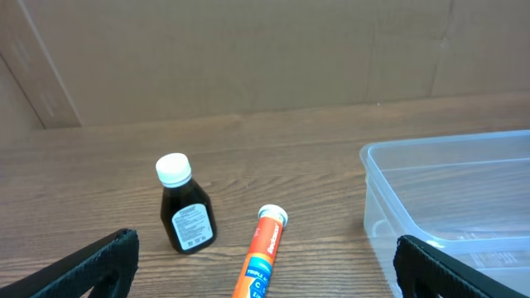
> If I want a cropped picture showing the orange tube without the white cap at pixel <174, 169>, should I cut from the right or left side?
Left.
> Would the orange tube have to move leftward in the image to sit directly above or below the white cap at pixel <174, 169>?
Yes.
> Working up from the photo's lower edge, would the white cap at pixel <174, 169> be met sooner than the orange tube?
No.
